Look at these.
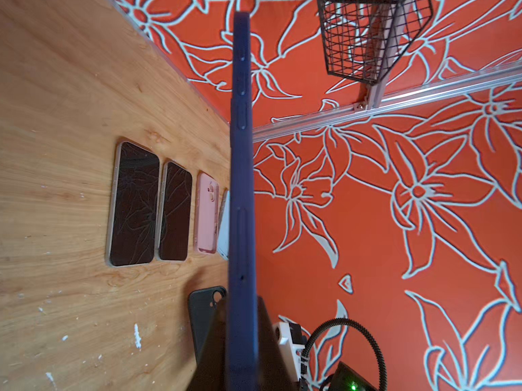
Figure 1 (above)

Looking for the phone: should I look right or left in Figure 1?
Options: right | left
left

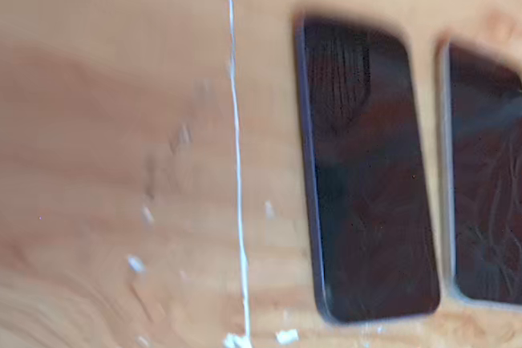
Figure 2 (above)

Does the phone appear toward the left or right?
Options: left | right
right

